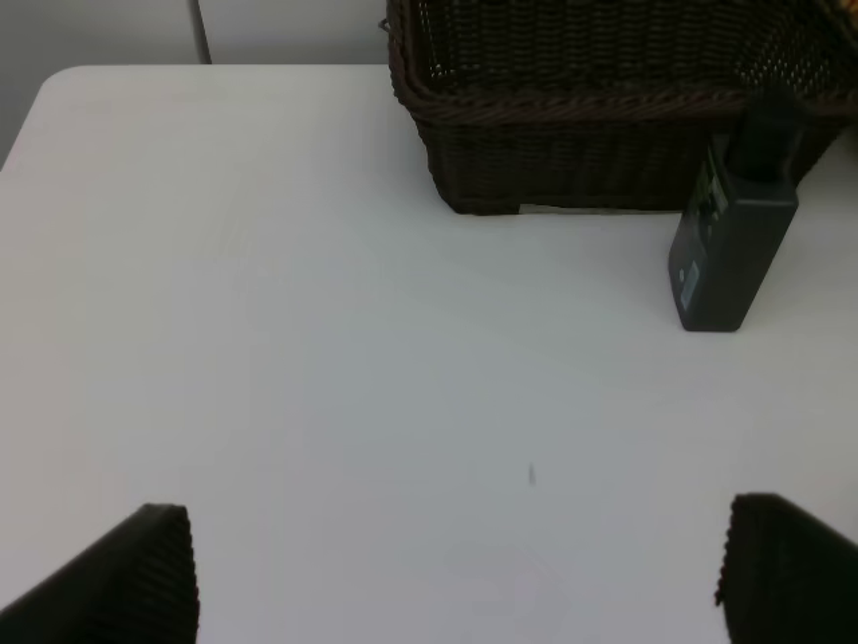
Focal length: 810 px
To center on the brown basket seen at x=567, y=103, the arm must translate right.
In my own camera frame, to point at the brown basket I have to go up.
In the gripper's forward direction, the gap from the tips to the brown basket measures 14.4 inches.
